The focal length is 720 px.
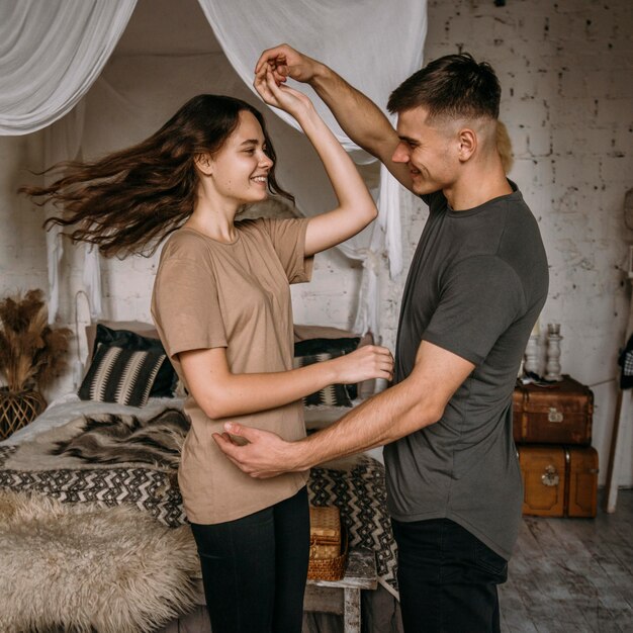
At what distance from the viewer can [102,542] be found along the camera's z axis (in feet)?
8.43

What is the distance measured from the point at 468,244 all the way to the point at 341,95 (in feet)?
2.32

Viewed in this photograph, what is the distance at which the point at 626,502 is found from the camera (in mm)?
4328

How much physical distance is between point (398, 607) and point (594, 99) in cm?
333

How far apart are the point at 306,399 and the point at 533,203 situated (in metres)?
1.92

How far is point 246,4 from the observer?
282 centimetres

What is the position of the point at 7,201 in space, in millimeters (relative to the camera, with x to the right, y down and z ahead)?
(-1931, -717, 4523)

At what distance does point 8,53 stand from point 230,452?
204cm

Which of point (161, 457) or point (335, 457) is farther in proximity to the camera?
point (161, 457)

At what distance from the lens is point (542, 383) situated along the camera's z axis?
4.23 metres

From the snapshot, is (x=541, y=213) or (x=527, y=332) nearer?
(x=527, y=332)

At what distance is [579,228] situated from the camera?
4.50 metres

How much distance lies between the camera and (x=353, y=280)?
4.74 meters

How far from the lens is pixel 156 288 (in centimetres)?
154

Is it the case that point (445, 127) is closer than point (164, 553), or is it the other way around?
point (445, 127)

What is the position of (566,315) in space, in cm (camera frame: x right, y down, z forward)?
(158, 0, 457)

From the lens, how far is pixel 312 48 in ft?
9.46

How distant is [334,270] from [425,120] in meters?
3.17

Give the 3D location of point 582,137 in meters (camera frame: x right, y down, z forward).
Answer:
(1.64, -1.10, 4.45)

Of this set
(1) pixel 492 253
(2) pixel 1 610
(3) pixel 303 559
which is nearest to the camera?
(1) pixel 492 253

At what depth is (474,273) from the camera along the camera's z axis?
1.42 meters

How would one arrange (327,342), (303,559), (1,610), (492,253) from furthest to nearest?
(327,342)
(1,610)
(303,559)
(492,253)

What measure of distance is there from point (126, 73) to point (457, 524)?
3.92m
